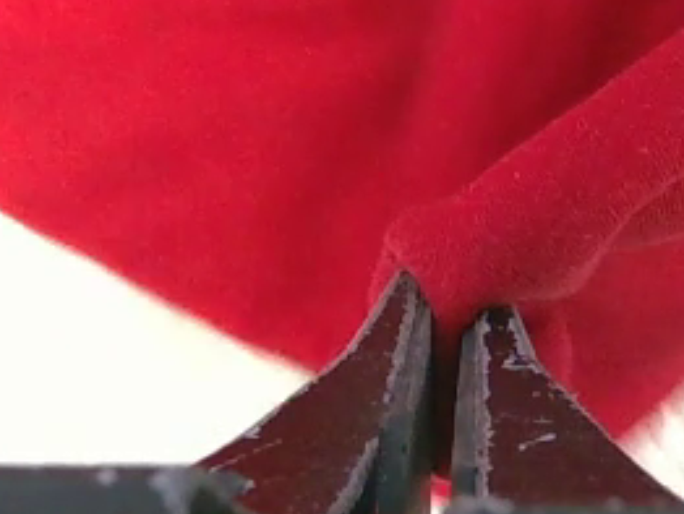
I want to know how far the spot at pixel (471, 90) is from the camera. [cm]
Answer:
Approximately 23.1 cm.
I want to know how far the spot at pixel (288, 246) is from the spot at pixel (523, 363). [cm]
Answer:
Straight line: 14.5 cm.
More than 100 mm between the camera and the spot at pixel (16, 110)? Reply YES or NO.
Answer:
YES.
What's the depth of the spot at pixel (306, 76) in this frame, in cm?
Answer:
Around 24.2 cm.
